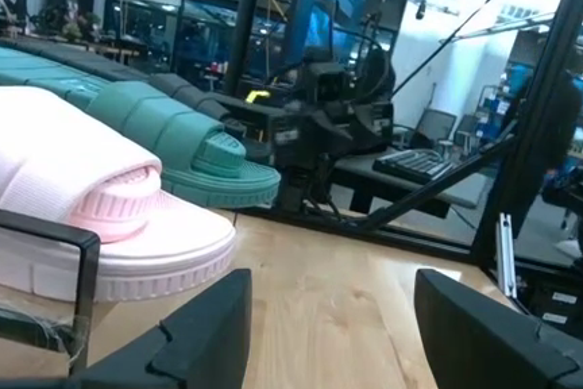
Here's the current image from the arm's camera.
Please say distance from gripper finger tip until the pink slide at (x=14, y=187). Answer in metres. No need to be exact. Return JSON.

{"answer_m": 0.12}

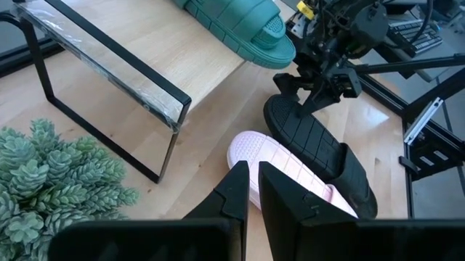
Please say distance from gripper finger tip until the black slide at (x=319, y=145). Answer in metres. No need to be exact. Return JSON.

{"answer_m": 0.33}

